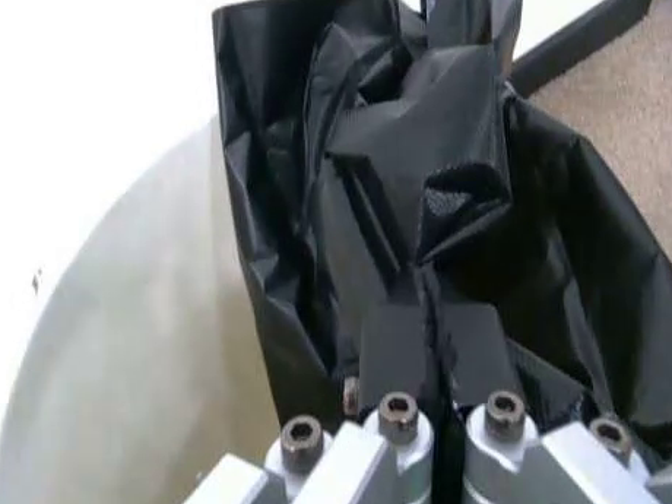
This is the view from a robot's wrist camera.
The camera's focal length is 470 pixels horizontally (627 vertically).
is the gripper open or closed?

closed, or very nearly

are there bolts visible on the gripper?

yes, there are several bolts on the gripper.

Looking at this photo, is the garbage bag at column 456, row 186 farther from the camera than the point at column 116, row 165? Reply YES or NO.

NO.

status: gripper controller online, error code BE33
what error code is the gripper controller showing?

the error code is BE33.

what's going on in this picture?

a robot gripper is at a crinkled, shiny black plastic bag, with a pale rounded surface on the left and a speckled brownish surface at the top right.

